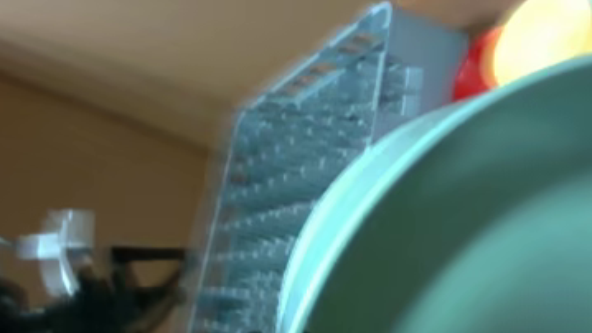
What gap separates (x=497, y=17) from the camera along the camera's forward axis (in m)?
0.540

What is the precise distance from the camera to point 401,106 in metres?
0.550

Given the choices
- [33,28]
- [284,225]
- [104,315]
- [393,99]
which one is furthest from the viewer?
[33,28]

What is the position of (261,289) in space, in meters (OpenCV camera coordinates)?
(-0.046, 0.164, 0.717)

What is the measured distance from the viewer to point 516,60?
1.221ft

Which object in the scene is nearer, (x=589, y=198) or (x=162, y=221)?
(x=589, y=198)

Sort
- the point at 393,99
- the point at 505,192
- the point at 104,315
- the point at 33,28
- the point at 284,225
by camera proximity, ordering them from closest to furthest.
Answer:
the point at 505,192
the point at 104,315
the point at 393,99
the point at 284,225
the point at 33,28

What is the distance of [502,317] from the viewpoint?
0.433ft

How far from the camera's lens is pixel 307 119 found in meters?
0.752

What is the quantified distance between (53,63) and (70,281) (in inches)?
23.20

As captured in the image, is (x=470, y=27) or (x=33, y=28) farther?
(x=33, y=28)

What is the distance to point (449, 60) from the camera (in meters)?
0.583

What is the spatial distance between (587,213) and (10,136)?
852 millimetres

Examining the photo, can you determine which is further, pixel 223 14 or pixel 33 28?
pixel 33 28

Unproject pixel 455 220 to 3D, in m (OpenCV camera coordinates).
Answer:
(0.036, 0.012, 0.121)

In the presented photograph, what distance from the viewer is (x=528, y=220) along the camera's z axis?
126mm

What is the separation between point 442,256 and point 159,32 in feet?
2.481

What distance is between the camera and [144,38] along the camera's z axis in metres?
0.826

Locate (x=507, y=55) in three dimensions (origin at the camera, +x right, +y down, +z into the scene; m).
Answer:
(0.149, -0.079, 0.382)

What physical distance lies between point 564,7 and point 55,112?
2.503ft

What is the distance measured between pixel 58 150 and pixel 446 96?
60.7cm

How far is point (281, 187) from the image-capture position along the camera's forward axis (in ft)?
2.481

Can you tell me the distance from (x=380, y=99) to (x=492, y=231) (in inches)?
16.78
